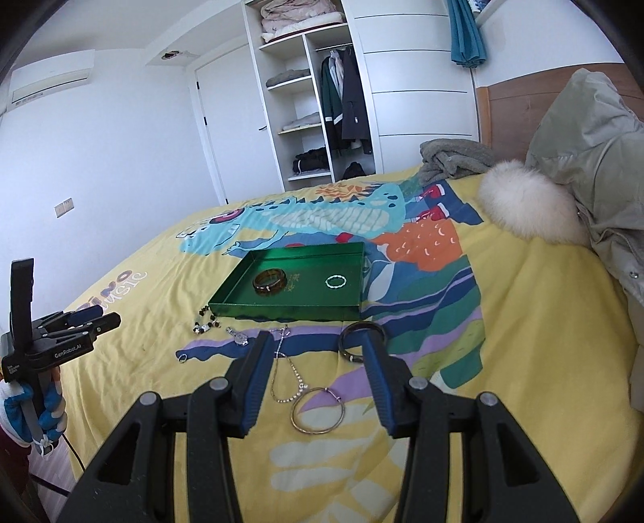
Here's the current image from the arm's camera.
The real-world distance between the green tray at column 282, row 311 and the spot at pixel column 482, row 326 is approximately 318 mm.
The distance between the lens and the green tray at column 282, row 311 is 427 mm.
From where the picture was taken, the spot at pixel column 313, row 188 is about 1251 mm away.
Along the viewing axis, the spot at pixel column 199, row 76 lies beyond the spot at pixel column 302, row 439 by 1607 mm.
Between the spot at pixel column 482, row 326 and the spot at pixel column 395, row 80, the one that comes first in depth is the spot at pixel column 482, row 326.
